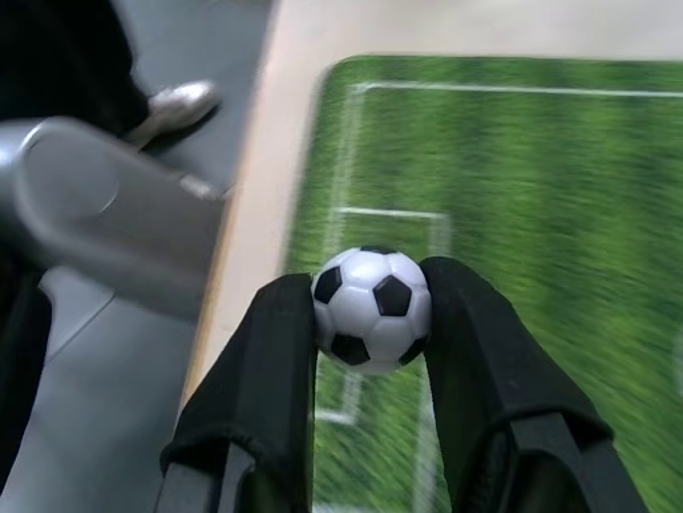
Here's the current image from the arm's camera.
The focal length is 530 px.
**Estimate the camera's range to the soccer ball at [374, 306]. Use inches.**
around 3.3 inches

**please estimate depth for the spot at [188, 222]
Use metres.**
around 0.379 metres

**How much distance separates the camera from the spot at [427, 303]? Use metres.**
around 0.087 metres

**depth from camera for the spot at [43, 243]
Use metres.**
around 0.294 metres

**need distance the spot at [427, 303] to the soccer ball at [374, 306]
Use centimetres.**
around 1.0 centimetres

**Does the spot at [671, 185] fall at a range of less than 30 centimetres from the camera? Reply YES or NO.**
YES

